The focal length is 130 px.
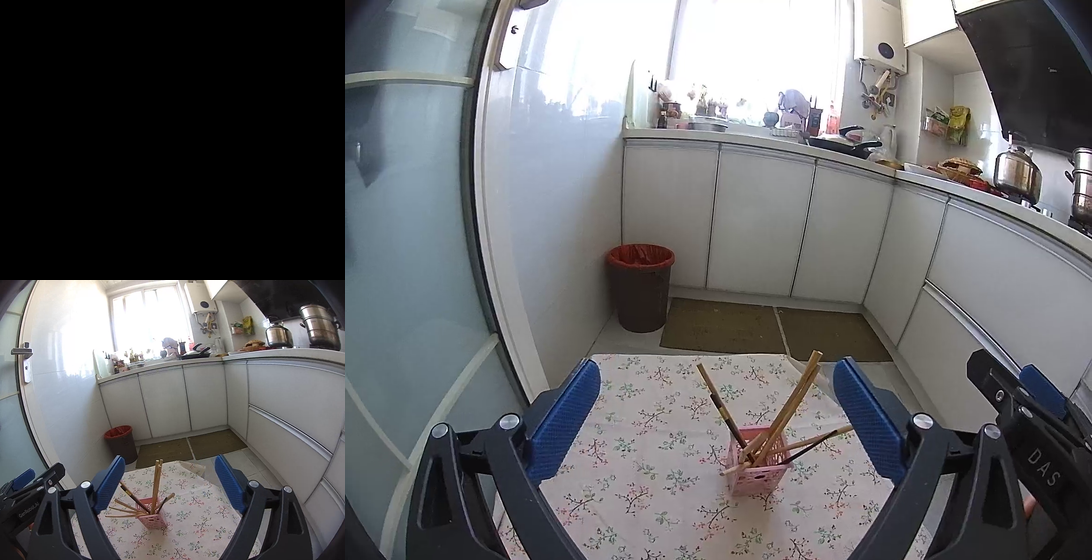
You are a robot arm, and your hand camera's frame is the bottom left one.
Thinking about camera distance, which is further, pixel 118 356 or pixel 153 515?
pixel 118 356

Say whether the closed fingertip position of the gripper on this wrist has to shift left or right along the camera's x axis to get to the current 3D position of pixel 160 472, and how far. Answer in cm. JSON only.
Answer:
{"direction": "left", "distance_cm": 2.7}

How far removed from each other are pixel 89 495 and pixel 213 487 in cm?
50.5

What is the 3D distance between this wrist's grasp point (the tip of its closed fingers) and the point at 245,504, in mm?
84

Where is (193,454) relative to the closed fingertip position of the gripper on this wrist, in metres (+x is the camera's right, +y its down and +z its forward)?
(0.195, 0.244, 0.978)

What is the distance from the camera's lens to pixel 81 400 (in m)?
0.811

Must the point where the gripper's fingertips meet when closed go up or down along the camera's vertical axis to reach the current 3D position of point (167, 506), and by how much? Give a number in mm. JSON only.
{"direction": "down", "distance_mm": 272}

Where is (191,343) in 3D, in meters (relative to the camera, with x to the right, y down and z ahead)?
(0.274, -1.051, 1.521)

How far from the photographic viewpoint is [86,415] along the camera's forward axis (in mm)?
874

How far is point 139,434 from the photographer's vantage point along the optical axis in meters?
1.324

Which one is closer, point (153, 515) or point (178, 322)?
point (153, 515)

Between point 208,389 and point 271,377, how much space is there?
0.672 m

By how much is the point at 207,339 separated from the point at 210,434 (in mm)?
1222

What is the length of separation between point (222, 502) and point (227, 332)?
1.679 metres

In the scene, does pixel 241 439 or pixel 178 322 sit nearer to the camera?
pixel 241 439

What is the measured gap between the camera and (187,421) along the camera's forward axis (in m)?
1.301

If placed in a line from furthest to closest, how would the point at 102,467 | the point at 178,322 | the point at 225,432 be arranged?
the point at 178,322 → the point at 225,432 → the point at 102,467

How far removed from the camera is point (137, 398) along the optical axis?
1.184 metres

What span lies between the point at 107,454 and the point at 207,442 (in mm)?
945

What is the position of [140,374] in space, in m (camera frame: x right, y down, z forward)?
(-0.263, -0.423, 1.102)

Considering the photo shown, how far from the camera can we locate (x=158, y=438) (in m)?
1.362

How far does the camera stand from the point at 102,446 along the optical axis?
103.3 cm

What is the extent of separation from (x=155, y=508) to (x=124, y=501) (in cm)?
20.4

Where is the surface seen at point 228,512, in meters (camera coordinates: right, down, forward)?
(0.196, 0.305, 0.340)

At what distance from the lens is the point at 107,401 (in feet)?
3.855

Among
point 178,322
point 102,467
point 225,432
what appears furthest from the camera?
point 178,322

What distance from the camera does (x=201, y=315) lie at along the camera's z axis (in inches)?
51.01
